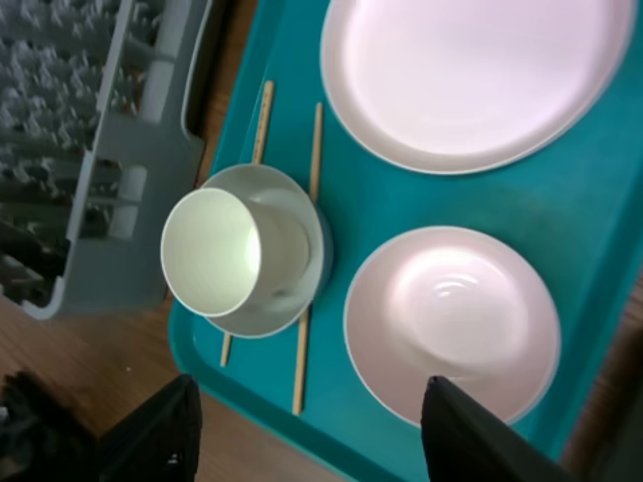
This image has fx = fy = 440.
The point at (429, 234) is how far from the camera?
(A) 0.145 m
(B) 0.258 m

B

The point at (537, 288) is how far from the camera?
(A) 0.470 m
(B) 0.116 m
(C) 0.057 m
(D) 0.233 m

D

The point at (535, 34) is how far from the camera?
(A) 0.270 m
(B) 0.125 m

A

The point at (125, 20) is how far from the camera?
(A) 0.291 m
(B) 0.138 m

A

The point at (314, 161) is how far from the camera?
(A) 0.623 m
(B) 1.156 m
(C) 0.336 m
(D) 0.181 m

C

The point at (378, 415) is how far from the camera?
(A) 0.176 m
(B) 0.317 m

B

